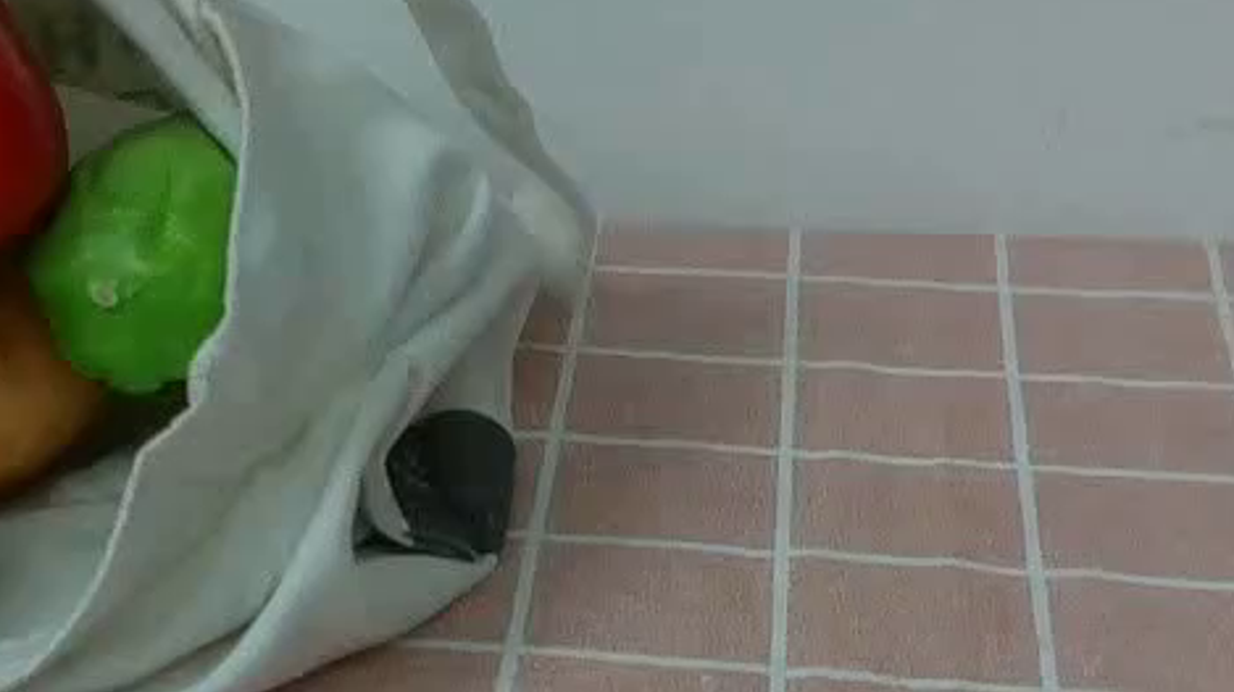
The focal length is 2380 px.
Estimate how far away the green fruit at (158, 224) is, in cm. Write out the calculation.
Actual size ~ 5.0 cm
Opposite edges: (79, 373), (207, 134)
Size in the image = sqrt((207 - 79)**2 + (373 - 134)**2) = 271 px
Depth = focal length * actual size / size in the image = 2380 * 5.0 / 271 = 43.9 cm
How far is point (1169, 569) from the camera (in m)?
0.47
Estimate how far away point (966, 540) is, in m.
0.47
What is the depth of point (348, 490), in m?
0.42
